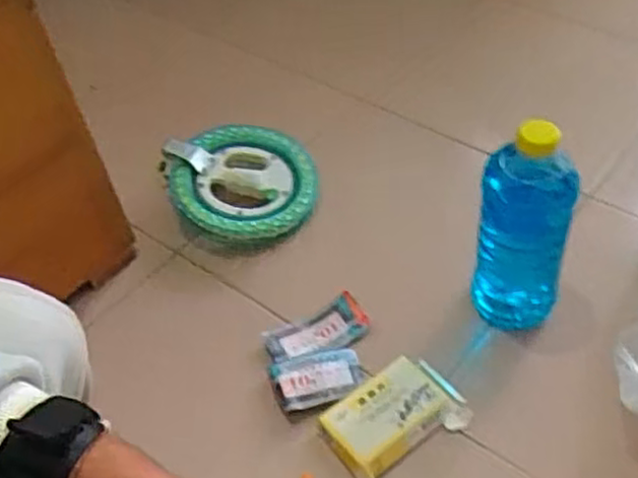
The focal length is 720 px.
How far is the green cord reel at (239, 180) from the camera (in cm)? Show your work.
Edge pixels: (164, 187), (319, 187)
Physical size ≈ 20.9 cm
Apparent size = 319 - 164 = 155 px
Depth = focal length · physical size / apparent size = 720 · 20.9 / 155 = 97.1 cm
